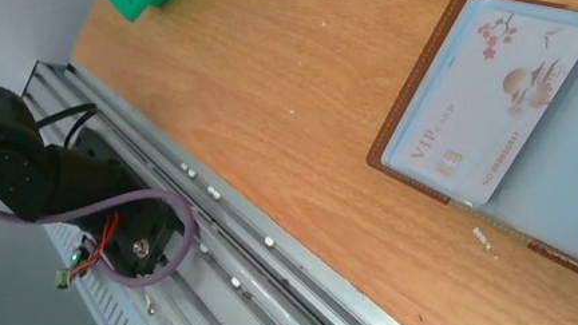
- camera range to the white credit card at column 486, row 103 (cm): 25
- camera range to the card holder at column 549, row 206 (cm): 21
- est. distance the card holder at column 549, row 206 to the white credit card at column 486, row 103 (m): 0.06
